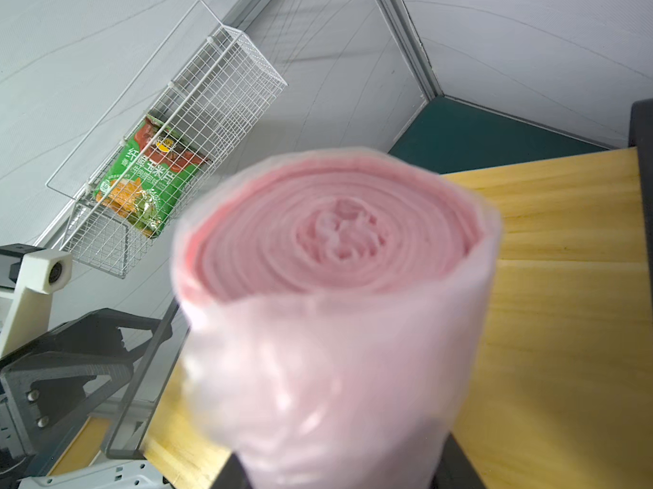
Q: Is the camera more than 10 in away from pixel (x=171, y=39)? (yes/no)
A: Yes
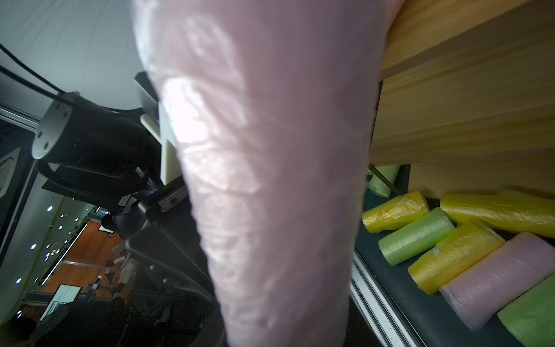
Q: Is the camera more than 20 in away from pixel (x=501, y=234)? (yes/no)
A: No
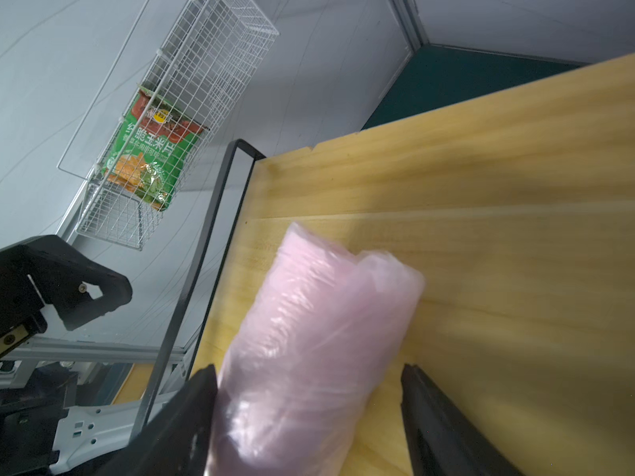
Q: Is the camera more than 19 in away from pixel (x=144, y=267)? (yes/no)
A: Yes
